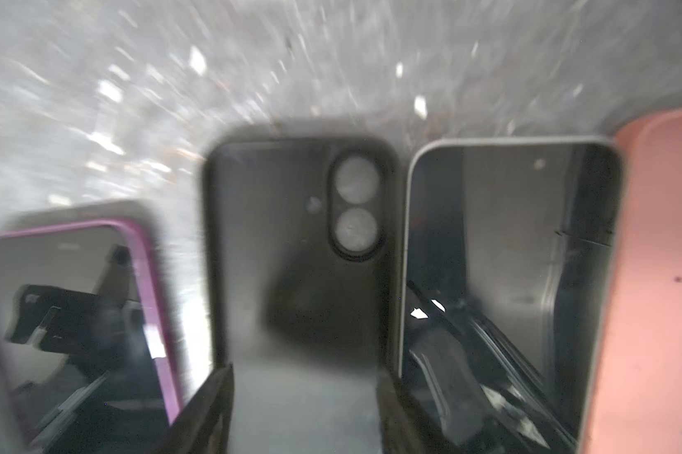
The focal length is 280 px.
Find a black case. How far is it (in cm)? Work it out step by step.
Pixel: (304, 300)
Edges: (212, 304), (397, 301)
Apparent size = √((397 - 212)² + (304 - 301)²) = 185 px
Real size ≈ 7.6 cm
Distance = focal length × real size / apparent size = 280 × 7.6 / 185 = 11.5 cm
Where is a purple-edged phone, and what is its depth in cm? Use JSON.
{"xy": [67, 278], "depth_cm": 11.6}
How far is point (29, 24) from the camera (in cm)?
10.8
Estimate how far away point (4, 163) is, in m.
0.116
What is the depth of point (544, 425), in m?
0.117
